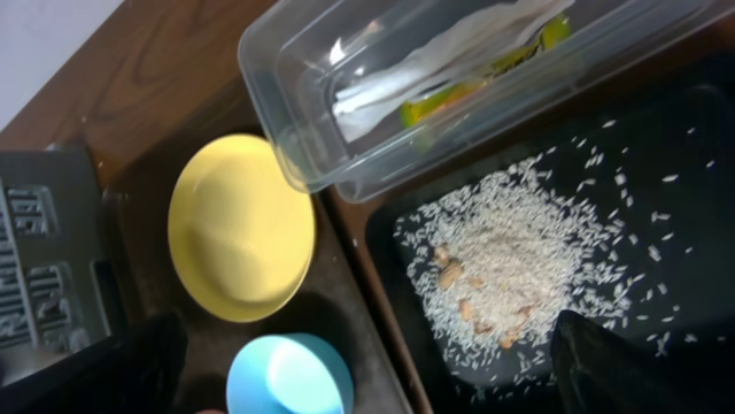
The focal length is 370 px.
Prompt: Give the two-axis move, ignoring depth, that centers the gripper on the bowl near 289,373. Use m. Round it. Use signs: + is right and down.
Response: -0.07, 0.23

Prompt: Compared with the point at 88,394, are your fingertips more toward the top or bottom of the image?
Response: top

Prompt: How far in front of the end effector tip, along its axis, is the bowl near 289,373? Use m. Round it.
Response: 0.19

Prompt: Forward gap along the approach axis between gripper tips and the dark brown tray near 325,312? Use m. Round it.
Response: 0.20

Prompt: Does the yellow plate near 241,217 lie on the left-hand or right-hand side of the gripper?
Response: left

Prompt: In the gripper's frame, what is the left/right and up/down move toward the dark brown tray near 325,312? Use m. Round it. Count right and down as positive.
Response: -0.04, 0.17

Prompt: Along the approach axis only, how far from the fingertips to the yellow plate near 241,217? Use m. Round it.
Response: 0.27

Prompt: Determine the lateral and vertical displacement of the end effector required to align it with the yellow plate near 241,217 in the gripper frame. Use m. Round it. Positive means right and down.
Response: -0.13, 0.10

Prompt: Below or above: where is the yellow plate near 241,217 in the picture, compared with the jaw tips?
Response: above

